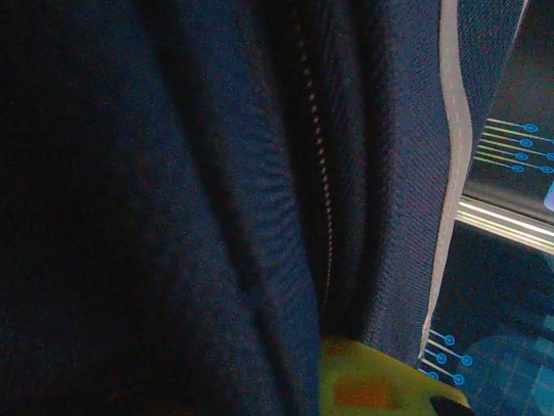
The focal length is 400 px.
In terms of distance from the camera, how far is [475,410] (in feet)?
2.23

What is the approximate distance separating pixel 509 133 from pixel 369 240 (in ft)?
2.02

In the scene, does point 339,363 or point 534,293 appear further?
point 534,293

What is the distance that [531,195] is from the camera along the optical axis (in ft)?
2.26

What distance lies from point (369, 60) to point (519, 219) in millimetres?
836

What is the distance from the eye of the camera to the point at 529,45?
443 mm

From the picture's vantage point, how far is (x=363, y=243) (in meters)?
0.08

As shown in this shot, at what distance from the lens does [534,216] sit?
0.74 meters

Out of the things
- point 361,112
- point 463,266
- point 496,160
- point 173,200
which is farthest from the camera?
point 463,266

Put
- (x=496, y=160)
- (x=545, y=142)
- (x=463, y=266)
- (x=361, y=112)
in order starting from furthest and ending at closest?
(x=463, y=266)
(x=496, y=160)
(x=545, y=142)
(x=361, y=112)

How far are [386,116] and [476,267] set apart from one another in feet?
2.69

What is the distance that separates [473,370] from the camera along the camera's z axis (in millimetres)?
708

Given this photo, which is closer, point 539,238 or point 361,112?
point 361,112

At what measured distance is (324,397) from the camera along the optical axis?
0.213 feet

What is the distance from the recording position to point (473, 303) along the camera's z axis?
0.76 m

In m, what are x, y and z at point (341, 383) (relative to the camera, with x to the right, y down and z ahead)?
(0.011, 0.030, 0.069)

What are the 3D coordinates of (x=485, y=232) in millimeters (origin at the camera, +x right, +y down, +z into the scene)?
(425, 50, 804)

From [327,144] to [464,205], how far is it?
837mm

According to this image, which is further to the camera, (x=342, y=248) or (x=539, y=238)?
(x=539, y=238)

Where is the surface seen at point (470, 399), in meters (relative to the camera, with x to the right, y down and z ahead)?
(0.339, 0.335, 0.690)

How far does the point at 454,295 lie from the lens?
30.44 inches

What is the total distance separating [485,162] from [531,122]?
0.459 ft

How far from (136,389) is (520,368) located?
813 mm
